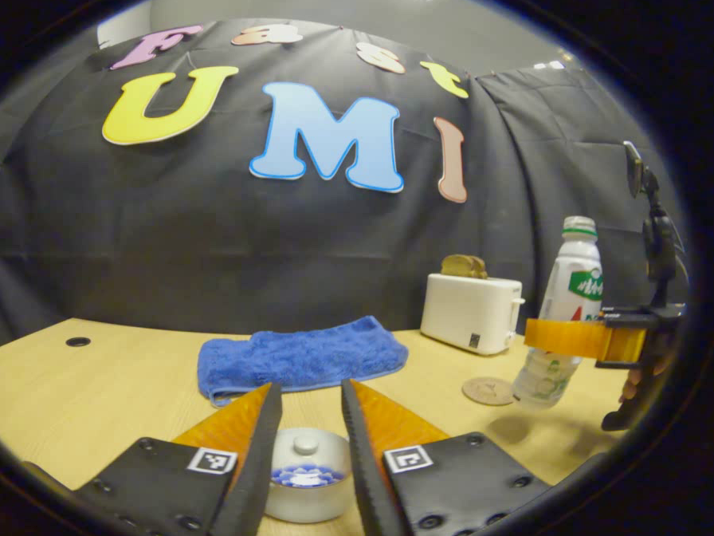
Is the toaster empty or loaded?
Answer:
loaded with bread
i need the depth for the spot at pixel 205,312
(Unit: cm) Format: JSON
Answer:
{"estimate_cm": 46.7}
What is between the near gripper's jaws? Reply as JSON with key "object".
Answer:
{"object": "round white container with a knob on top and a blue pattern"}
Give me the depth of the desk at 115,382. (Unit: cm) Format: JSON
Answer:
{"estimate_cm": 19.7}
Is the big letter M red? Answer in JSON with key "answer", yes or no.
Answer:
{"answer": "no"}
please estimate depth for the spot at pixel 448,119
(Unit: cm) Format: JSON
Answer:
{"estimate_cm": 68.6}
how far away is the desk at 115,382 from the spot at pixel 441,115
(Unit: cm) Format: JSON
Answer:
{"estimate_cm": 109.2}
